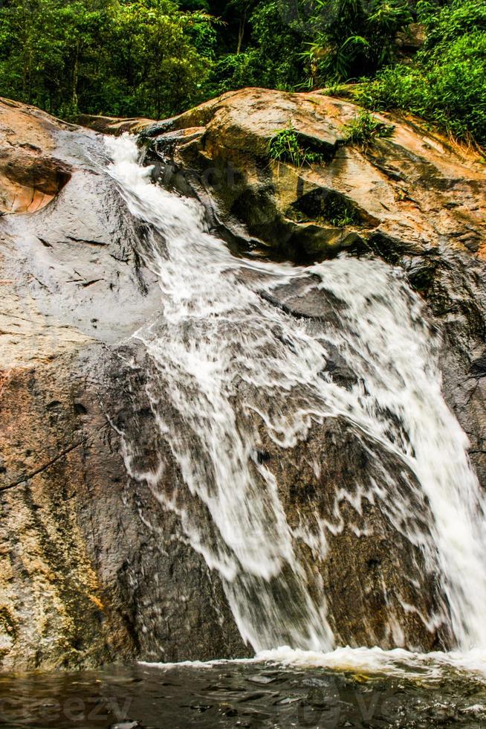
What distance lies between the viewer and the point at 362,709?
2498 millimetres

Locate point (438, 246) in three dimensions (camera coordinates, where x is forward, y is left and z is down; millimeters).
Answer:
(6770, -2630, -1582)

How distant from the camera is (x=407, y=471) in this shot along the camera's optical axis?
4.82 metres

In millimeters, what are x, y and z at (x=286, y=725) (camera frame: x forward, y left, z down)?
(2322, -200, 1662)

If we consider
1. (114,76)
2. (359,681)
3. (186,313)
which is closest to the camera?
(359,681)

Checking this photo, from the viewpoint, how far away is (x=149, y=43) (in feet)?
40.2

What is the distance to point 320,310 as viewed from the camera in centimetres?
640

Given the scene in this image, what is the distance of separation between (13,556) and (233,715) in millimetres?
1663

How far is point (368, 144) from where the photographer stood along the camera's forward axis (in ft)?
26.5

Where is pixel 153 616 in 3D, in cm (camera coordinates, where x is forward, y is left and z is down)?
(337, 60, 168)

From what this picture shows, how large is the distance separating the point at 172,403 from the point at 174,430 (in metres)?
0.29

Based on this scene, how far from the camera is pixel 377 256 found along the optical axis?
7.12 metres

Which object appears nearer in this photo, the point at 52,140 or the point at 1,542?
the point at 1,542

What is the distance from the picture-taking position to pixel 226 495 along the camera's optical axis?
419 cm

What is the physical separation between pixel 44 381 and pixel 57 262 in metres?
2.22

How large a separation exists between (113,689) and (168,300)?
4.01m

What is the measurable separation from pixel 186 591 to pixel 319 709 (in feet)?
4.35

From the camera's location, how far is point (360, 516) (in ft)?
14.1

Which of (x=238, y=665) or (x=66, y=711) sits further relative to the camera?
(x=238, y=665)

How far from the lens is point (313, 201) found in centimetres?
754

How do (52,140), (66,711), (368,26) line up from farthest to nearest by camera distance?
(368,26), (52,140), (66,711)

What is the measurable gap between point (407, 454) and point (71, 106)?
12070 millimetres

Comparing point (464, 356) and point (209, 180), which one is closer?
point (464, 356)
